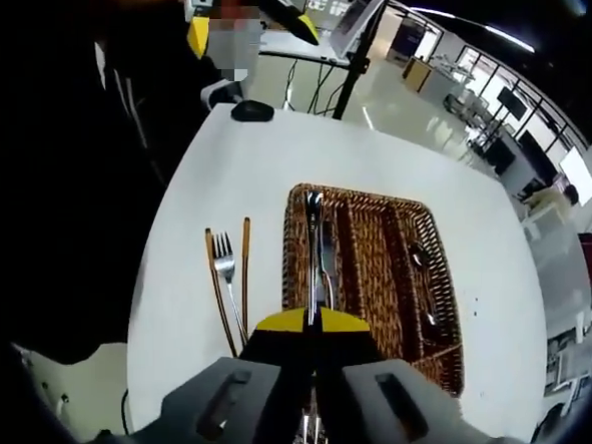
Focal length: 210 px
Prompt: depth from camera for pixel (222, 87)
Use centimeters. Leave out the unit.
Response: 68.1

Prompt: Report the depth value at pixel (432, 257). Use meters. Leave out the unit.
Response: 0.306

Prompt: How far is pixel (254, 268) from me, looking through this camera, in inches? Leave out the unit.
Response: 10.9

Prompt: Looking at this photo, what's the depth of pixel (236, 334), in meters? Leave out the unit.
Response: 0.225

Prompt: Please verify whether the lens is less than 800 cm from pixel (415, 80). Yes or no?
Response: yes

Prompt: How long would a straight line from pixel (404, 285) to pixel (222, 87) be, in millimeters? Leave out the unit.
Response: 874

